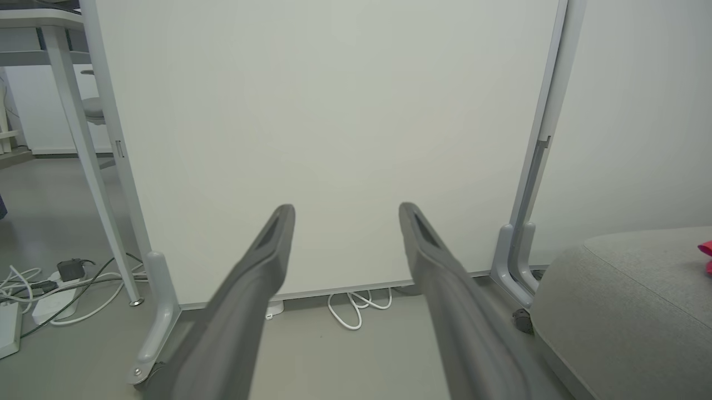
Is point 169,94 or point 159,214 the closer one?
point 169,94

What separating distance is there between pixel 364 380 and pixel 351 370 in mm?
40

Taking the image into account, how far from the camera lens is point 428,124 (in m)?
0.650

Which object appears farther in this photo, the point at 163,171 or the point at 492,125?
the point at 492,125

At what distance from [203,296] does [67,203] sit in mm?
1535

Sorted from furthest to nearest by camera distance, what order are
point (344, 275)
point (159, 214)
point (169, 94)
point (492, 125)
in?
point (344, 275) → point (492, 125) → point (159, 214) → point (169, 94)

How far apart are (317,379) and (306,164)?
19.42 inches

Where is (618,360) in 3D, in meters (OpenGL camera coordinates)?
(0.424, -0.277, -0.411)

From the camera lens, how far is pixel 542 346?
59.0 cm

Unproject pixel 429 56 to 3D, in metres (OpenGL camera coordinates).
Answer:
(0.163, 0.297, -0.596)

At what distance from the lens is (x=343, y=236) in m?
0.718

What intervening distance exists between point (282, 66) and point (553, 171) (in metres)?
0.774

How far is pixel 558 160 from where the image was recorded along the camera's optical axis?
754mm

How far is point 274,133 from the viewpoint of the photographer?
1.949ft

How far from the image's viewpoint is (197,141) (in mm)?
572

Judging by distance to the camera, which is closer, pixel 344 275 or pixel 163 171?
pixel 163 171

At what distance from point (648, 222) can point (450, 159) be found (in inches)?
33.33

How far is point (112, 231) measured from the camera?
28.76 inches

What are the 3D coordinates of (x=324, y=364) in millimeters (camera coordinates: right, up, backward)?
(-75, -417, -639)

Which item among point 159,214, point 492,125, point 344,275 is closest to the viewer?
point 159,214

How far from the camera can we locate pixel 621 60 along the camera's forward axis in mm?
674

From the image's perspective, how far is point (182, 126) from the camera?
0.557m

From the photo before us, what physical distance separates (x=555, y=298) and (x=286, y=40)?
760mm
